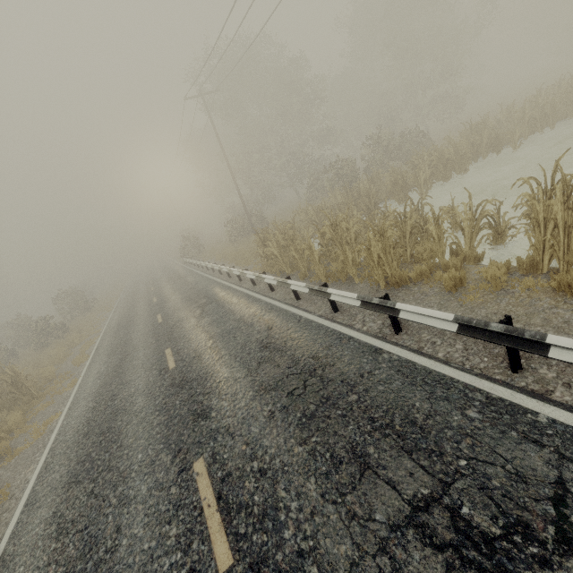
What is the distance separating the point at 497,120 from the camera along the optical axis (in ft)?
57.2

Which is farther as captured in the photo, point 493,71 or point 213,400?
point 493,71

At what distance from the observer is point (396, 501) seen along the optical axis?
2926mm

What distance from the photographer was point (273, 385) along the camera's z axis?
5.50 meters

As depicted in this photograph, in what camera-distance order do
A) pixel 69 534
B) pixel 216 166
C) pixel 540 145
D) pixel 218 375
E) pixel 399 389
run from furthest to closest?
pixel 216 166 > pixel 540 145 > pixel 218 375 > pixel 69 534 > pixel 399 389

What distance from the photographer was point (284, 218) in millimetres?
27250

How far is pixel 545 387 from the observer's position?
3482mm

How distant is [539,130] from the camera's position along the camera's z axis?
48.9 ft

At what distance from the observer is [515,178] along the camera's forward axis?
12148 mm

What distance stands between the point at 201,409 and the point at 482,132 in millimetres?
18268

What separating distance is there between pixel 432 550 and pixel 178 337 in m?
9.36

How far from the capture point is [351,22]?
29.5 metres

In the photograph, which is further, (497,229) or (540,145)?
(540,145)

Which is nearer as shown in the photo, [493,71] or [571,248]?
[571,248]

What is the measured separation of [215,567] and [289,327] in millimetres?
4835

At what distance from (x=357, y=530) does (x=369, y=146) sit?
80.0 feet

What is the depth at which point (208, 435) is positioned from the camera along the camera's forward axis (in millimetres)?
5023

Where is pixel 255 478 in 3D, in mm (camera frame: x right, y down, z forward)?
(-416, 2587, 3859)

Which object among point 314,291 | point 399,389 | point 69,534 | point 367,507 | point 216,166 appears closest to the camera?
point 367,507

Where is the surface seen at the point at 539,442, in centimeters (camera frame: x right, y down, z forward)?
(255, 158, 289)

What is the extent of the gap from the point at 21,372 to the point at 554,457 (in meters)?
17.1

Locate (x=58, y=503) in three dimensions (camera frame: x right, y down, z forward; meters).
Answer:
(-4.23, 4.03, 5.31)
